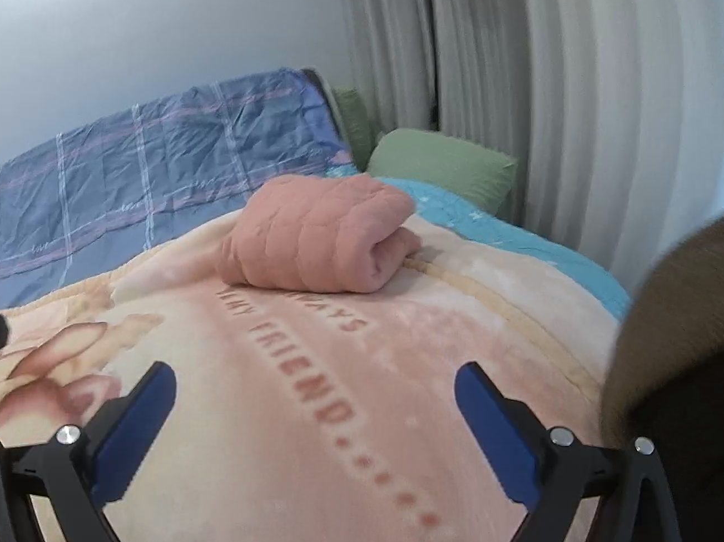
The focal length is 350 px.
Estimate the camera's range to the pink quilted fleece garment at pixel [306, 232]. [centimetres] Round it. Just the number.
45
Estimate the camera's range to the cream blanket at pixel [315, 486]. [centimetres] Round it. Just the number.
21
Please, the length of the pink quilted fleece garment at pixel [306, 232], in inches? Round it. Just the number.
11
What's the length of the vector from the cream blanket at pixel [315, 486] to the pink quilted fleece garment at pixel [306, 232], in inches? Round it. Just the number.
12
